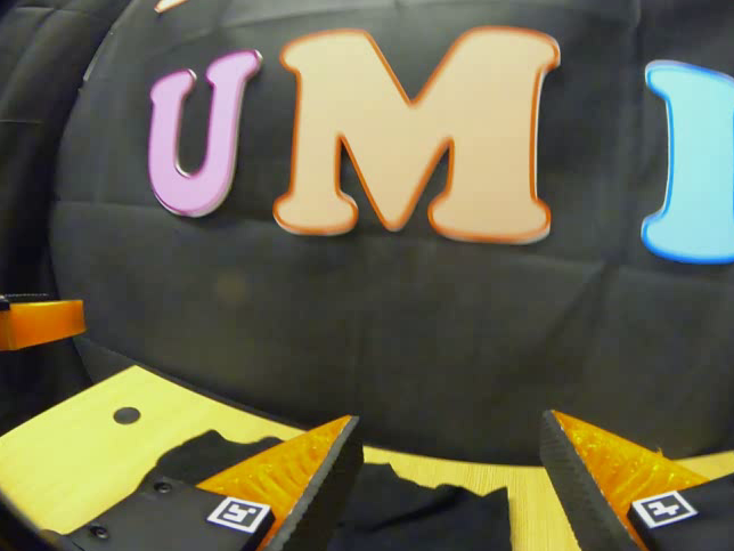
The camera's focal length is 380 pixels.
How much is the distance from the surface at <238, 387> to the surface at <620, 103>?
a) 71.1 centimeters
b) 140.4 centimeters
a) 71.1 centimeters
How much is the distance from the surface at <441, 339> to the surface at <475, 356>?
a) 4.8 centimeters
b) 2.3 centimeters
a) 4.8 centimeters
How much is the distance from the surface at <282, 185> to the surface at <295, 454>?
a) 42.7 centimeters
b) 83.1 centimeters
a) 42.7 centimeters
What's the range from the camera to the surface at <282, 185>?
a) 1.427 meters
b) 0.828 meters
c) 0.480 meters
c) 0.480 meters
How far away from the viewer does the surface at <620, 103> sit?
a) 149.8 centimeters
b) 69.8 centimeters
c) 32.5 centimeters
c) 32.5 centimeters
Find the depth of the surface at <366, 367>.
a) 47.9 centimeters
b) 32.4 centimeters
a) 47.9 centimeters
